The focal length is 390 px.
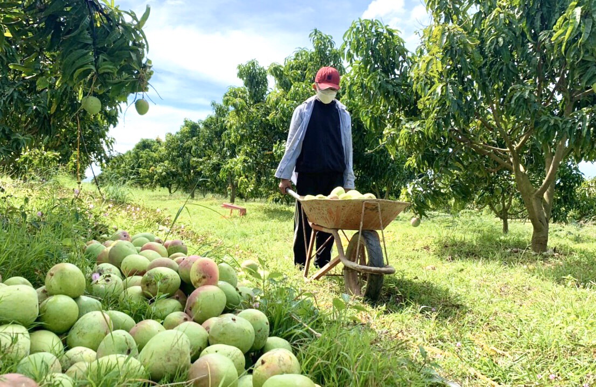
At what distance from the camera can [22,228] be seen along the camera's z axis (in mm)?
2402

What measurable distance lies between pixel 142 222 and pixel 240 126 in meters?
8.86

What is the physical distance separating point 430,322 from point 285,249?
10.4 ft

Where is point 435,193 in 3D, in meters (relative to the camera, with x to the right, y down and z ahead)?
(2.10, 0.00, 5.90)

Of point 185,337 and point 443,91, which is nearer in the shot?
point 185,337

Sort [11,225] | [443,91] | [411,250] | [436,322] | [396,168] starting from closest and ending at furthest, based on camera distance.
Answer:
[11,225] → [436,322] → [443,91] → [411,250] → [396,168]

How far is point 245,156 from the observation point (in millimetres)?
13531

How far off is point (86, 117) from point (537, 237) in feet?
22.6

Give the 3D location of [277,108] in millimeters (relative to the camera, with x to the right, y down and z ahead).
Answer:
(-689, -2835, 12812)

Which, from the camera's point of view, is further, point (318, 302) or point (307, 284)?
point (307, 284)

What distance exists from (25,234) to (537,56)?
236 inches

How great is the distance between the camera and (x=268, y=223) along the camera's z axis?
9500mm

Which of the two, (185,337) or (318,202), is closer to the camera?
(185,337)

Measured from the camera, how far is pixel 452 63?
17.3 feet

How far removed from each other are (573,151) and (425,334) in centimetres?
434

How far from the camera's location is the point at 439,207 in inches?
250

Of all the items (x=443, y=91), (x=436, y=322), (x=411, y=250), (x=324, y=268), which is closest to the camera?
(x=436, y=322)

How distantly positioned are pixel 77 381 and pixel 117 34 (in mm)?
1971

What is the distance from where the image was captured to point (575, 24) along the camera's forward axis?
4047mm

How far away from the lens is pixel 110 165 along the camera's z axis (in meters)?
11.6

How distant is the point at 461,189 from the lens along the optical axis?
639 cm

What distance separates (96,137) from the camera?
9367 mm

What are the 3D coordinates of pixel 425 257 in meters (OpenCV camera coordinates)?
(1.84, 0.93, 5.56)
